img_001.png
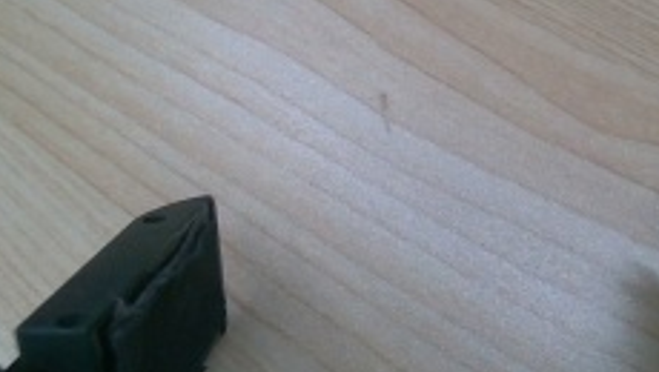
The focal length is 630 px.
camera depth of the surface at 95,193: 122 mm.
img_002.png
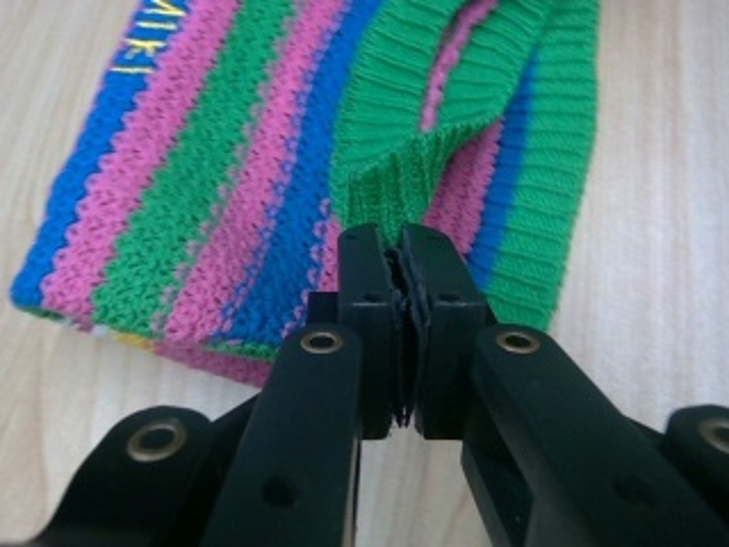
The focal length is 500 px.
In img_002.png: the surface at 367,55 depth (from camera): 146 mm.
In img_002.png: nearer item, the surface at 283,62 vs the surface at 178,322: The surface at 178,322.
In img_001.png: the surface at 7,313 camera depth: 112 mm.
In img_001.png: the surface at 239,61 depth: 134 mm.
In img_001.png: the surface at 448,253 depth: 109 mm.
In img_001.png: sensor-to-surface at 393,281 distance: 107 mm.
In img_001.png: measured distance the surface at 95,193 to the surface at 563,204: 87 mm.
